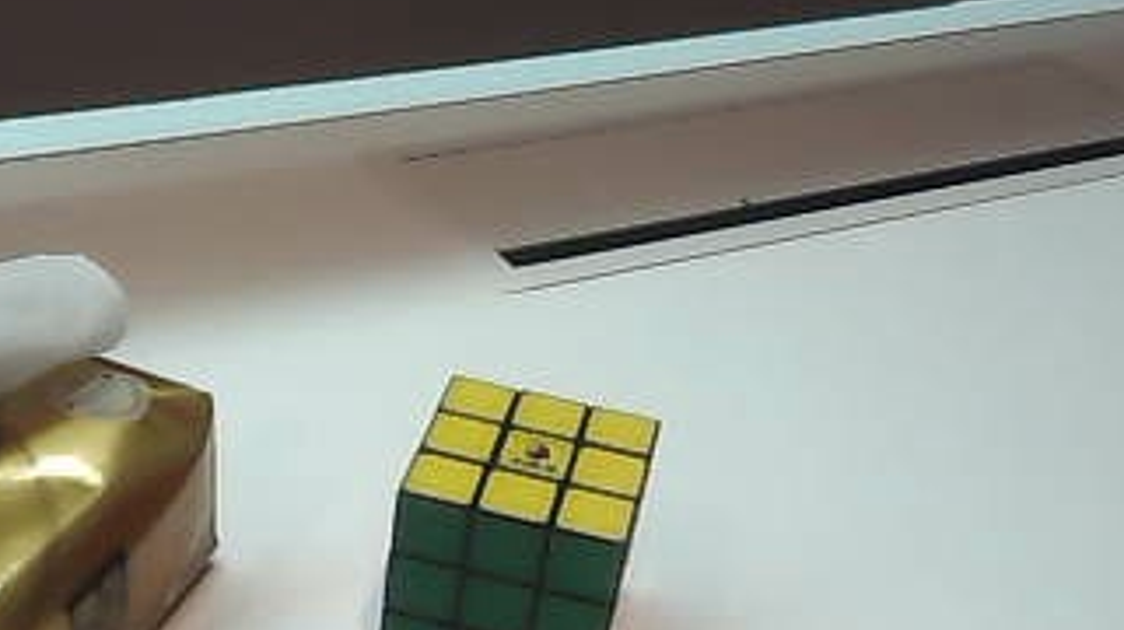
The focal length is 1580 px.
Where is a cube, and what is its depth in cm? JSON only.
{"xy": [519, 488], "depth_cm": 38.4}
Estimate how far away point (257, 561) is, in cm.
44.4
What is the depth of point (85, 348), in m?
0.392
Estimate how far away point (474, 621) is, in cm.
39.8
